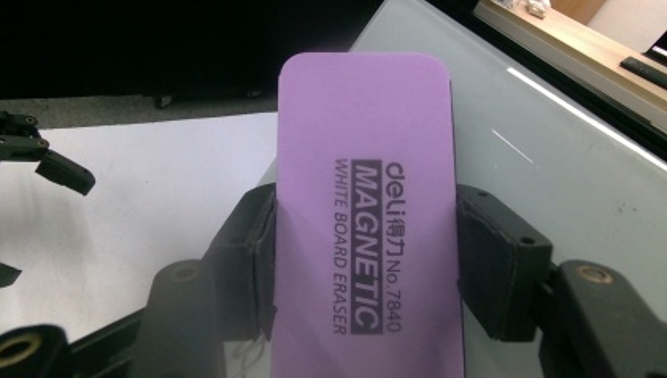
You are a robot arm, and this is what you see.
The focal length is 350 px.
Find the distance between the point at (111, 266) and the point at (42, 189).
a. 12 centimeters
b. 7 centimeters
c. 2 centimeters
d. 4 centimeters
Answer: a
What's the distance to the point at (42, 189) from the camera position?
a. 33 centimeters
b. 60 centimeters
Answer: a
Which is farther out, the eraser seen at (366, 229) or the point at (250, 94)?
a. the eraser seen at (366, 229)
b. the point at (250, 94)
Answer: b
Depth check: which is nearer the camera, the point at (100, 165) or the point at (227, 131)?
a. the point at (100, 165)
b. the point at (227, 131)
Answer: a
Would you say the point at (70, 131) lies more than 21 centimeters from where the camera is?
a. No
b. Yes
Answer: b
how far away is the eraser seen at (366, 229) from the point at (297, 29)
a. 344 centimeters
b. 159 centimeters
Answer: b
